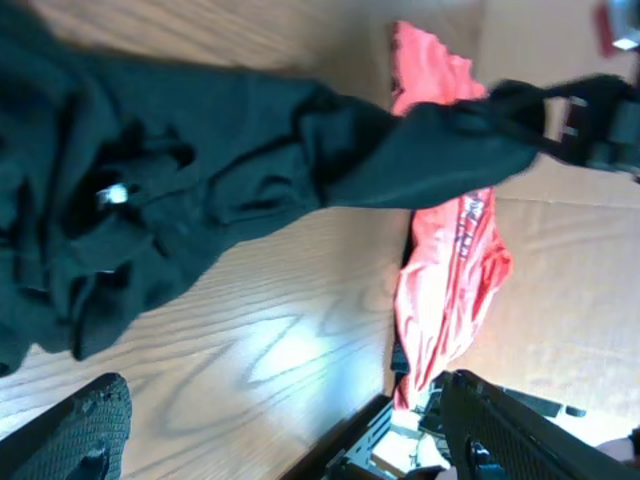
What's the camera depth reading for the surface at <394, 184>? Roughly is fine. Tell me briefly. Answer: From where the picture was taken, the surface at <394, 184> is about 0.36 m away.
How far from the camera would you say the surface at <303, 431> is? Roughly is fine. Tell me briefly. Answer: The camera sees the surface at <303, 431> at a depth of 0.52 m.
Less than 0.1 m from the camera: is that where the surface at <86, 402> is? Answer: yep
